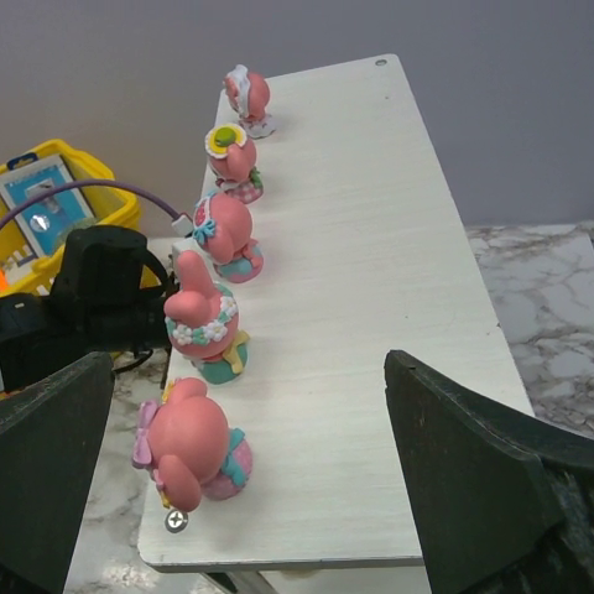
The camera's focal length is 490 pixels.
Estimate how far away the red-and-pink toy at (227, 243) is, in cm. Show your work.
Real size: about 6.4 cm
Endpoints: (213, 192), (238, 282)
Size in the image = sqrt((238 - 213)^2 + (282 - 192)^2) = 93 px
Depth = focal length * real size / size in the image = 490 * 6.4 / 93 = 33.7 cm
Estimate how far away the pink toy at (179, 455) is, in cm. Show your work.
Real size: about 3.9 cm
Endpoints: (152, 477), (226, 420)
Size in the image = sqrt((226 - 152)^2 + (477 - 420)^2) = 93 px
Depth = focal length * real size / size in the image = 490 * 3.9 / 93 = 20.5 cm
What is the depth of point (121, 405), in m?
0.726
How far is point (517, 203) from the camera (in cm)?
78.3
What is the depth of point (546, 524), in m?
0.063
